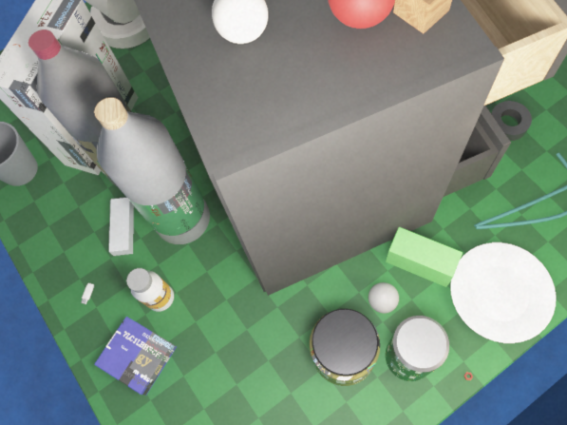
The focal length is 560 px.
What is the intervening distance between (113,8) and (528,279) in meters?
0.773

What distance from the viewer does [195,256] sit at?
85.6cm

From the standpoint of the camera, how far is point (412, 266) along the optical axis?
793 mm

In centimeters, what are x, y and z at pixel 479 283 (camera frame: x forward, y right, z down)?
(80.0, 28.1, 10.2)

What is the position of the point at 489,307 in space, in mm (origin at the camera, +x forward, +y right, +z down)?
(787, 291, 134)

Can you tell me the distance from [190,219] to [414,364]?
36.4 cm

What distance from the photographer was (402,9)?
0.497m

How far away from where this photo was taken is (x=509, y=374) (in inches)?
63.15

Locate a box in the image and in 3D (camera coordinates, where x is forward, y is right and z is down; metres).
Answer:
(135, 356), at (0.780, -0.204, 0.198)

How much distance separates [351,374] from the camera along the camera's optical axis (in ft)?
2.219

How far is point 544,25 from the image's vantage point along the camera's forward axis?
0.562 metres

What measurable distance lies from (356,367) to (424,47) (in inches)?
15.09

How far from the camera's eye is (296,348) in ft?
2.599

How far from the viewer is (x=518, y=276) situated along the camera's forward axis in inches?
31.48

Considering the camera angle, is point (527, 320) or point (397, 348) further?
point (527, 320)

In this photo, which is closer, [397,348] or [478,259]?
[397,348]

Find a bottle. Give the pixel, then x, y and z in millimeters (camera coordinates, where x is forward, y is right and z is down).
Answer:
[150,172], at (652, -154, -46)

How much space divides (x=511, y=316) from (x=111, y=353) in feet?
1.835
